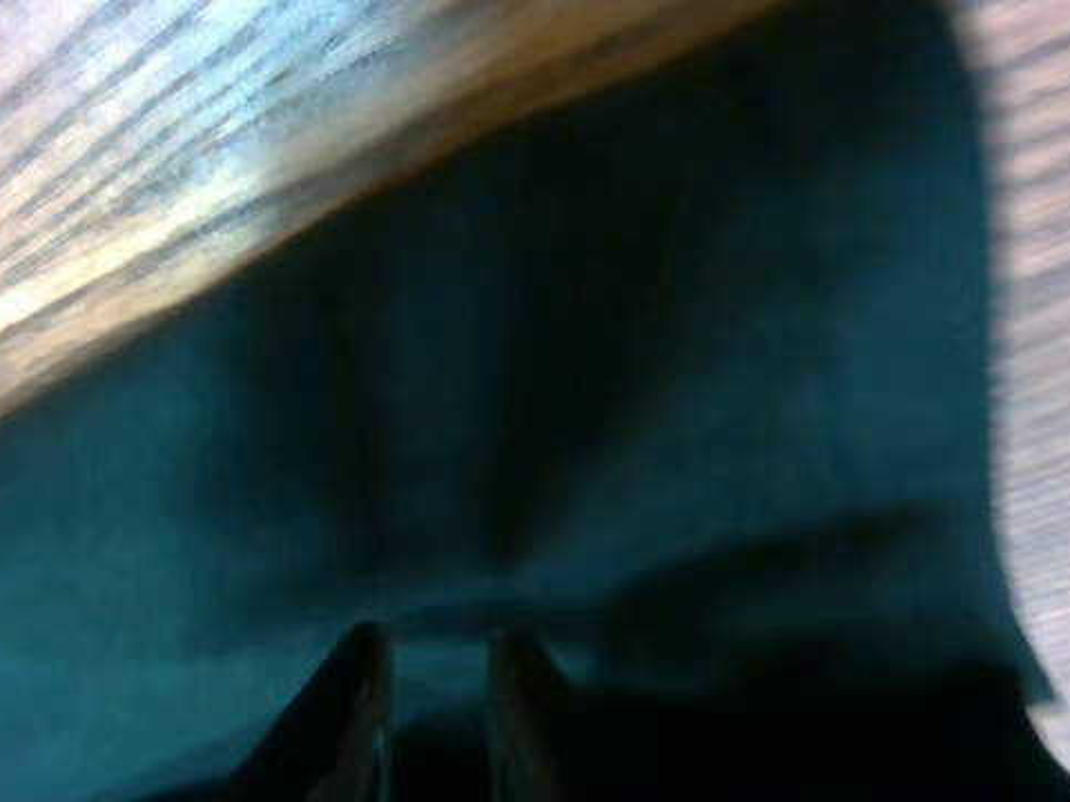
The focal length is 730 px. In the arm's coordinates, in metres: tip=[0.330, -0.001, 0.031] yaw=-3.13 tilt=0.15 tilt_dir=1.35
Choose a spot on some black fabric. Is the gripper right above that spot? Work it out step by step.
Black fabric: at (574, 408)
Spot straight below the gripper: (445, 486)
Offset right in the picture ≈ 0.020 m
Offset up in the picture ≈ 0.017 m
Picture right, in the arm's axes = (cos(yaw), sin(yaw)) = (cos(-3.13), sin(-3.13)) = (-1.000, -0.012)
Picture up, in the arm's axes = (-sin(yaw), cos(yaw)) = (0.012, -1.000)
Move = offset right × picture right + offset up × picture up = 0.020 × (-1.000, -0.012) + 0.017 × (0.012, -1.000) = (-0.020, -0.017) m
New position = tip + move = (0.330, -0.001) + (-0.020, -0.017) = (0.310, -0.018) m
Distance to move = √((-0.020)² + (-0.017)²) = 0.026 m
Lined up (within 0.02 m)? 0.026 ≥ 0.02, so no
